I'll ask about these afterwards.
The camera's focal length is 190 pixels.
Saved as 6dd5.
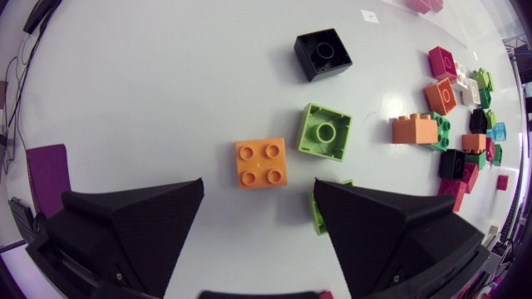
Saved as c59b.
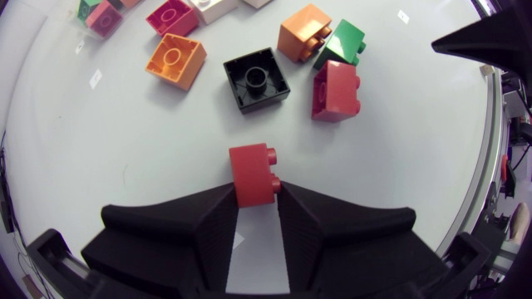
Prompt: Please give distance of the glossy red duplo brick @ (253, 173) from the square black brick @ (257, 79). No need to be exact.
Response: around 2 inches

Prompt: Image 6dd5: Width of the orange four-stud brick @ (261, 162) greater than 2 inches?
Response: no

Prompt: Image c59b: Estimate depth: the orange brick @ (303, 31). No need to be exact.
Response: around 4 inches

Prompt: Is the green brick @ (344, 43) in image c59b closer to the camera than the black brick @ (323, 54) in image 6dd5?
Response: yes

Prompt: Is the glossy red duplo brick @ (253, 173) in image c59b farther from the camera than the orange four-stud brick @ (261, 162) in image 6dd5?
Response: no

